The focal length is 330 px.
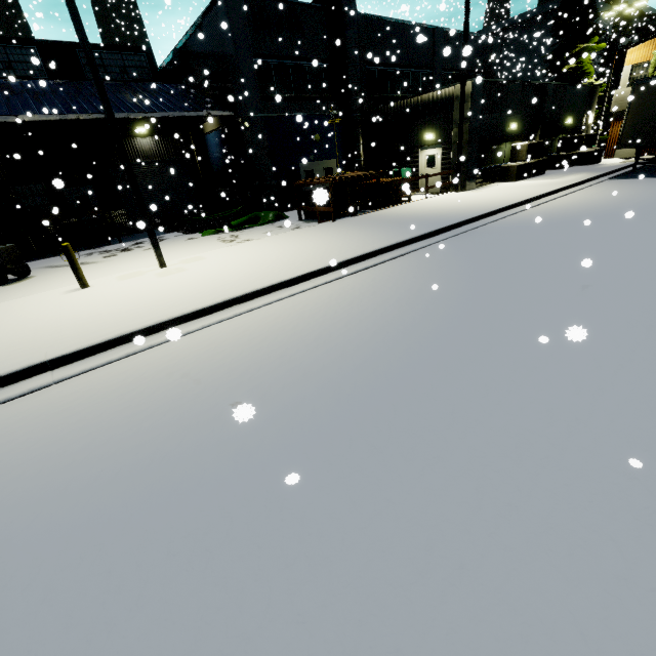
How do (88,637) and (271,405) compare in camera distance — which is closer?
(88,637)

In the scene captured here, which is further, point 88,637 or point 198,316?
point 198,316

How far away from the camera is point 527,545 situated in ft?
7.31

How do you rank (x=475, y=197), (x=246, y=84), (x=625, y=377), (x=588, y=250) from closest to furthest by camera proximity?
(x=625, y=377), (x=588, y=250), (x=475, y=197), (x=246, y=84)

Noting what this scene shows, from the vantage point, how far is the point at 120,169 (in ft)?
68.7

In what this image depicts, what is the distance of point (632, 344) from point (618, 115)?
35.0m

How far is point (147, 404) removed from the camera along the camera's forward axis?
13.8 ft

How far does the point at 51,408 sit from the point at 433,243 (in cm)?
928

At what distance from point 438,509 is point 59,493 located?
3.41 m

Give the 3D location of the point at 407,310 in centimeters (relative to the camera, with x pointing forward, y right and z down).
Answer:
(579, 140, -32)

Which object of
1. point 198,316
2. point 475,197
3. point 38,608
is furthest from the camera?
point 475,197

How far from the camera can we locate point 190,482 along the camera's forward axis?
3.02 metres

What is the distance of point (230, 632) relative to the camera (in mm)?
1997

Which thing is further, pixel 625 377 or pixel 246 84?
pixel 246 84

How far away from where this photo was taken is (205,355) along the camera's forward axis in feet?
17.0

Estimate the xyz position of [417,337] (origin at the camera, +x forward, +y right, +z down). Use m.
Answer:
(4.89, 1.34, 0.15)

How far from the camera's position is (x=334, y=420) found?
352cm

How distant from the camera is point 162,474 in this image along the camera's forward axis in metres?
3.14

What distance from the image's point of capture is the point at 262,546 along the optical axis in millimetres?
2432

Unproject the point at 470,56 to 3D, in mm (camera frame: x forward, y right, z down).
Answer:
(26734, 11655, -22098)

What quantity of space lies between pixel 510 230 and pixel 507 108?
43.3 ft

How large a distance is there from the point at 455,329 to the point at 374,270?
3.56 meters

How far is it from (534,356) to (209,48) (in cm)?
2326
